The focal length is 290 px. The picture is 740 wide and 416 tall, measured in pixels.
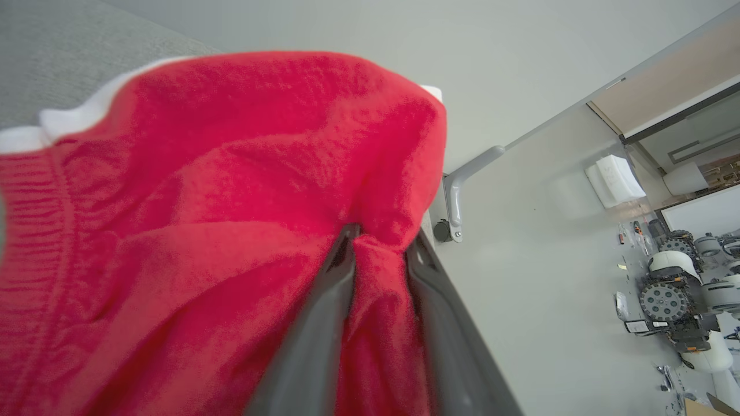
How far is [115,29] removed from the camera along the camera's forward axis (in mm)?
164

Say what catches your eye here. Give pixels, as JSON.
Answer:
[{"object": "ribbed hem", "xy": [34, 231]}, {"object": "door handle", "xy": [454, 197]}]

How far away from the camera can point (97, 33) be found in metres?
0.155

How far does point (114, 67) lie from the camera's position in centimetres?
15.2
